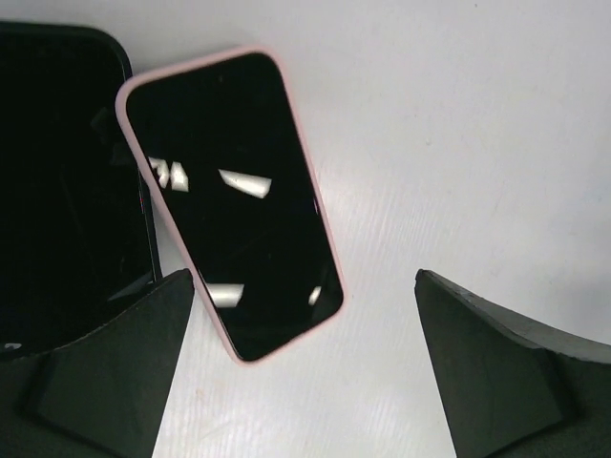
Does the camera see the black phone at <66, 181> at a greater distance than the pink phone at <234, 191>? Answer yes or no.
No.

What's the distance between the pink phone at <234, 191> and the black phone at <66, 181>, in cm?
6.9

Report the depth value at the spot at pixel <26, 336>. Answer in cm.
16.0

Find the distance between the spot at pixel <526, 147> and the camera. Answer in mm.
260

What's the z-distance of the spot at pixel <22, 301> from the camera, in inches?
6.2

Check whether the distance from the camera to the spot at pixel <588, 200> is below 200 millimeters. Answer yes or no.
No.

